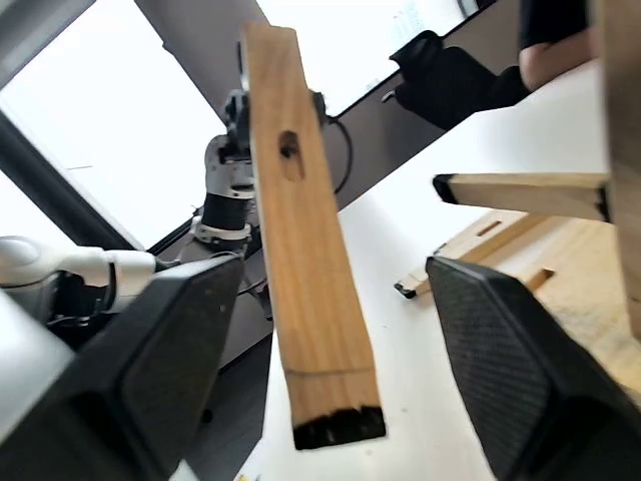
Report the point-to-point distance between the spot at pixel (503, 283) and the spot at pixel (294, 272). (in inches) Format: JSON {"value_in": 2.5}
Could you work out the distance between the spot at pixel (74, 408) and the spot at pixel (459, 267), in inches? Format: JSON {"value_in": 3.4}
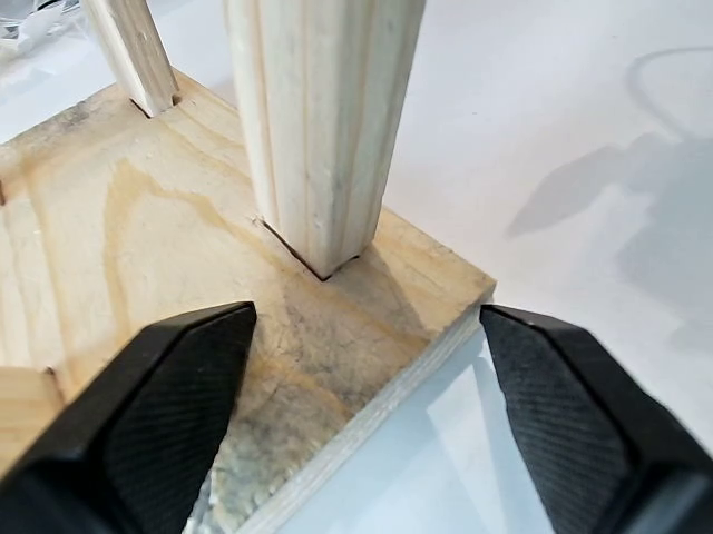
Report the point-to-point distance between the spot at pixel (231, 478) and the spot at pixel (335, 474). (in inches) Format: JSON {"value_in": 1.4}
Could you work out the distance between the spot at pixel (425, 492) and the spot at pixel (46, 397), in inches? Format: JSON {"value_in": 4.3}
